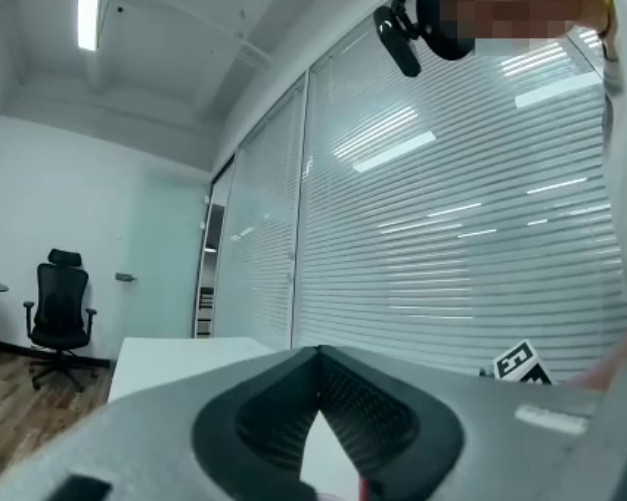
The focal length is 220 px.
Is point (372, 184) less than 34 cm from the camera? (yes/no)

No

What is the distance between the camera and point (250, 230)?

About 137.8 cm from the camera.

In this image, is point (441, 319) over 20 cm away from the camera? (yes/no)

Yes

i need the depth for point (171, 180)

Somewhere near 243.9 cm.

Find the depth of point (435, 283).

About 52.1 cm from the camera.

